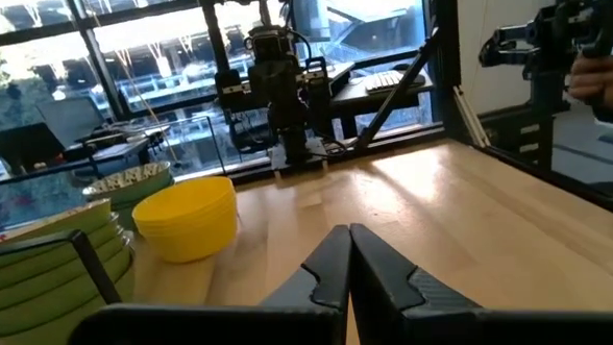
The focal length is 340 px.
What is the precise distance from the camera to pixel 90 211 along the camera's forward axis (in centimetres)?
27.9

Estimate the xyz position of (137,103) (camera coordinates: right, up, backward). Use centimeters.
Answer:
(-155.9, 63.3, -315.7)

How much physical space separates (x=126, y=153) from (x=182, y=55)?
1531mm

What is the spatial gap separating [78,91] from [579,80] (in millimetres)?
3600

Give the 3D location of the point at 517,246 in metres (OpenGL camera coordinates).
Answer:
(0.248, -0.087, -0.383)

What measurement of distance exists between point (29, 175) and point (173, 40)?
1.698 m

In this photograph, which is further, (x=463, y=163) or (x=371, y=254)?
(x=463, y=163)

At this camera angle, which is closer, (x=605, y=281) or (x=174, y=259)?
(x=605, y=281)

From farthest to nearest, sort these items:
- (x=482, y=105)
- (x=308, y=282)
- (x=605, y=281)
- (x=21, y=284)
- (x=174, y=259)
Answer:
(x=482, y=105), (x=174, y=259), (x=605, y=281), (x=21, y=284), (x=308, y=282)

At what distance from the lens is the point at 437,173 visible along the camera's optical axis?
611mm

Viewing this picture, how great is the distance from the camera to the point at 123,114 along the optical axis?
3.169 meters

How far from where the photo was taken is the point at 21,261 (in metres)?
0.241

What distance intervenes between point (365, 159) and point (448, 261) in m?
0.401

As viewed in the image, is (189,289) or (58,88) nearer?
(189,289)

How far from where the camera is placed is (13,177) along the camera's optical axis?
1914 mm

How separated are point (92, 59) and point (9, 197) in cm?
147.4

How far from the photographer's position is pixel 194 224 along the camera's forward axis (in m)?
0.375

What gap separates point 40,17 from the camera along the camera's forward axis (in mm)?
2872

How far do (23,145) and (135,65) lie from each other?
4.244 feet

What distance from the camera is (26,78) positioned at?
2976 millimetres

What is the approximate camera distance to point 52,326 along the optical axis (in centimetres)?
26.1

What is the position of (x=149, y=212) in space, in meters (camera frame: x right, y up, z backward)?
(-0.191, -0.048, -0.414)

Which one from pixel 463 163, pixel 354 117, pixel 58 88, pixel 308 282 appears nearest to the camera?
pixel 308 282
